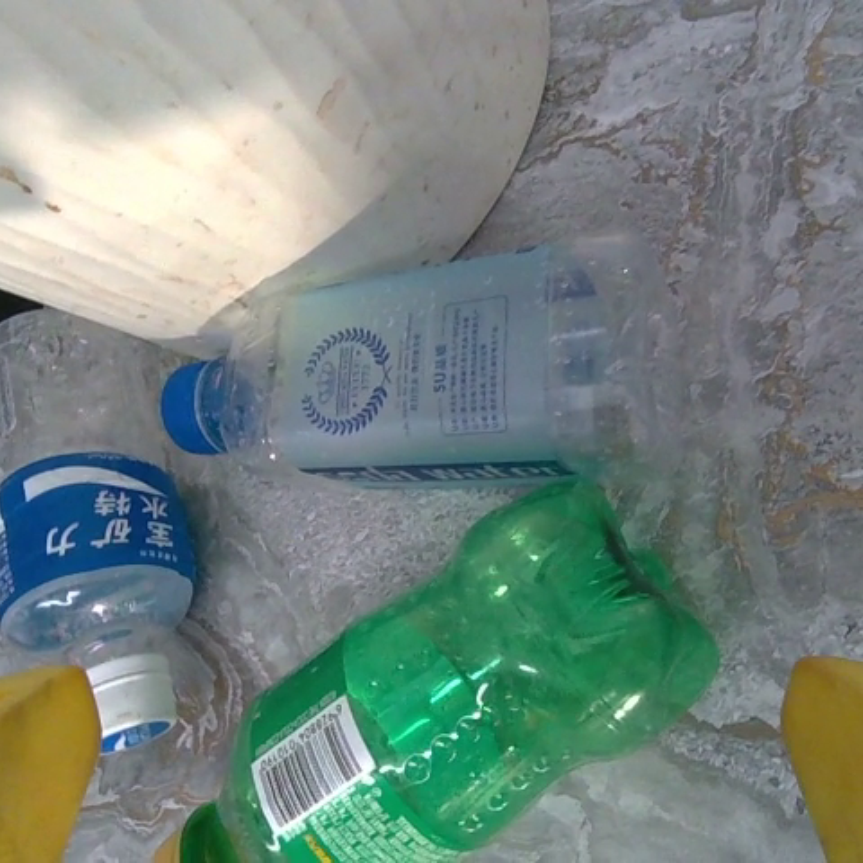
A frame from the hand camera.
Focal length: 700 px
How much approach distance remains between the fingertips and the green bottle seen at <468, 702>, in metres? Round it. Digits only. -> 0.04
